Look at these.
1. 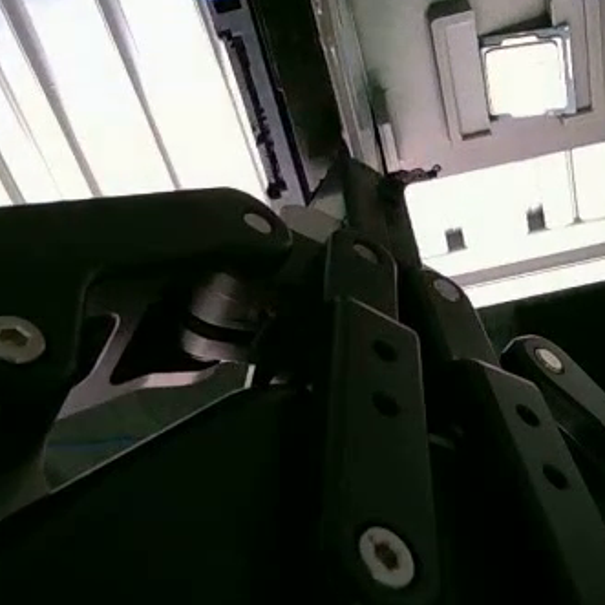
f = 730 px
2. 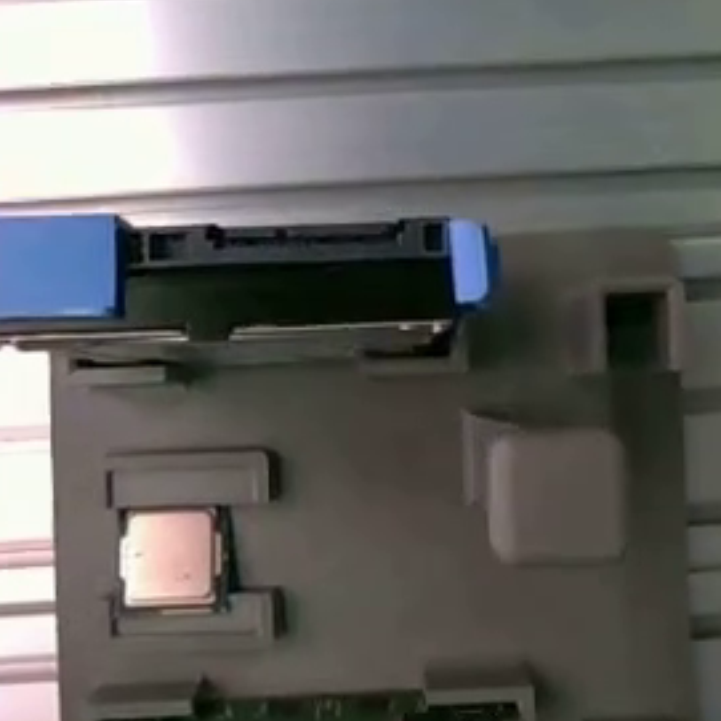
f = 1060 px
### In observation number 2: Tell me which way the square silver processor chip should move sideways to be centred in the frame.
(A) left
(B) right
B

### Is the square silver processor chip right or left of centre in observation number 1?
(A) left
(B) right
B

